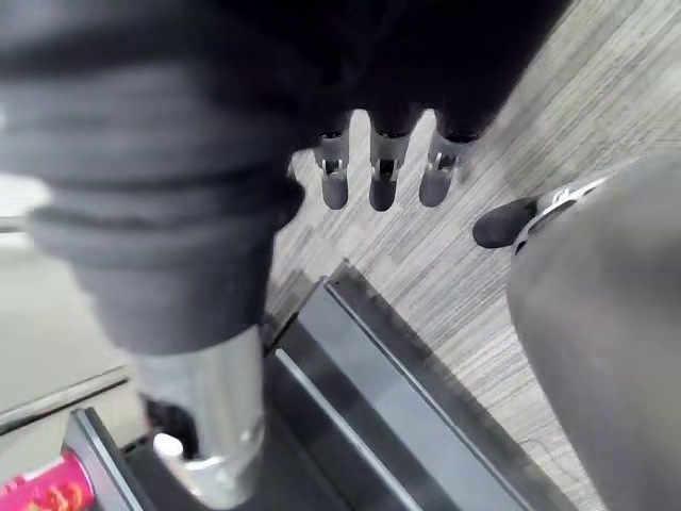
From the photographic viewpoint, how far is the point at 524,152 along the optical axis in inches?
20.84

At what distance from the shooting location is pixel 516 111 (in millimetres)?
524

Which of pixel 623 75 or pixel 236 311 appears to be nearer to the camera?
pixel 236 311

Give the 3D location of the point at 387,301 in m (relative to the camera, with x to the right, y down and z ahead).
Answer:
(0.120, 0.072, 0.694)

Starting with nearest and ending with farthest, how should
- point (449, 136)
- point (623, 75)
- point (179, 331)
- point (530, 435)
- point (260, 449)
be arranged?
point (179, 331) < point (260, 449) < point (449, 136) < point (623, 75) < point (530, 435)

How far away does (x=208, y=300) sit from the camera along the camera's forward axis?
60 mm

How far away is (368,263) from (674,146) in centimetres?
50.3

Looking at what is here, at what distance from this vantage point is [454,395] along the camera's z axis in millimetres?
641

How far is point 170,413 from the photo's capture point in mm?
71

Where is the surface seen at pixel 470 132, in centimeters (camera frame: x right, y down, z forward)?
(4.9, -4.8, 11.4)

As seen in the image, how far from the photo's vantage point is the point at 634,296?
131 mm

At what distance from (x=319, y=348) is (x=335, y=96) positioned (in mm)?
583

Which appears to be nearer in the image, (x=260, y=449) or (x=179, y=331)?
(x=179, y=331)

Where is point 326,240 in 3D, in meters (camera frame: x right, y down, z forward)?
(-0.014, -0.064, 0.736)

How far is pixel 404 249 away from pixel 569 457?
1.561 feet

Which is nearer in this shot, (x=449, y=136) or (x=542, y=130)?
(x=449, y=136)

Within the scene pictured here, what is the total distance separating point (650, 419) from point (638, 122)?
54.4 cm

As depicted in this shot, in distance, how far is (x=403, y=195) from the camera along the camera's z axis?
63.5 cm

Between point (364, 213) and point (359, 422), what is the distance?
41.4 cm

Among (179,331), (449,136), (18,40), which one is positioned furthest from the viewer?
(449,136)

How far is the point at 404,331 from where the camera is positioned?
68.8 centimetres

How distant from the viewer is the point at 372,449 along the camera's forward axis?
2.003ft

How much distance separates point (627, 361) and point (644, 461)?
3.6 centimetres
